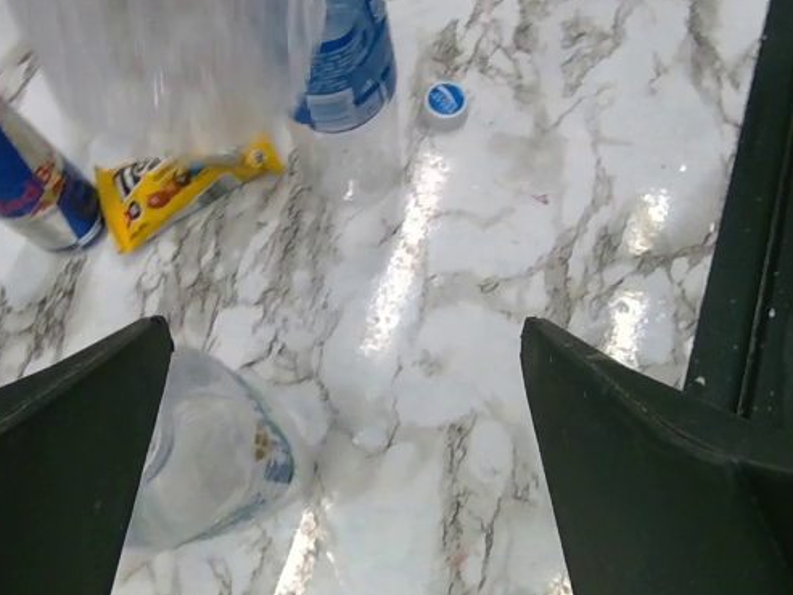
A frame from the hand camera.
Which way would a fan aimed from the white bottle cap at (446,108) at the yellow snack packet at (145,193) push the air, left or right as seen by the camera? -> left
Approaching the white bottle cap at (446,108) to sweep it over to the yellow snack packet at (145,193): come at it from the left or right, in camera terms? -> right
